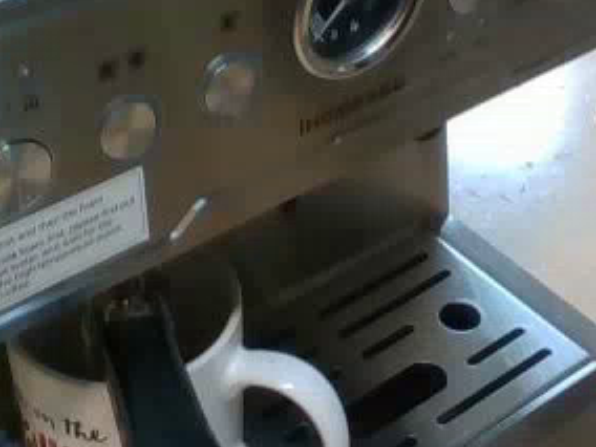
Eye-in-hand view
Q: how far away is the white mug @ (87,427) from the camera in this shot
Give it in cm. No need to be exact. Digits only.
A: 42
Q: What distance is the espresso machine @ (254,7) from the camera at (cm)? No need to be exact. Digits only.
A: 31
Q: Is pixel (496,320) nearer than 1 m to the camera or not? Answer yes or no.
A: Yes
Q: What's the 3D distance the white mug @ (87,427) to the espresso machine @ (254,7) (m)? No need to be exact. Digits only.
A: 0.17
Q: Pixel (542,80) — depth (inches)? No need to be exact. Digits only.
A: 32
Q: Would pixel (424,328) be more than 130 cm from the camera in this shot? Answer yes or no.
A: No
